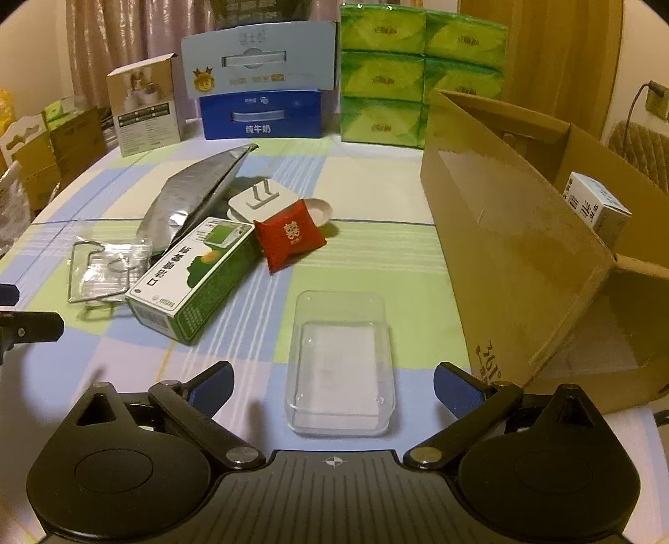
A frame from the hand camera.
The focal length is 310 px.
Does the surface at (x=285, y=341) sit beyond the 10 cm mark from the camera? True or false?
True
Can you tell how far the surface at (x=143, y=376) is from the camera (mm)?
Somewhere near 176 mm.
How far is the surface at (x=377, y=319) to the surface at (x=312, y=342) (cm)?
The distance is about 5.0 cm.
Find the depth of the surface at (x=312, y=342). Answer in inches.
Estimated at 8.1 in.
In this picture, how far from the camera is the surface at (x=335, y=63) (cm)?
About 40.1 cm.
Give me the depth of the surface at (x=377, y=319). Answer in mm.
Depth: 222 mm.
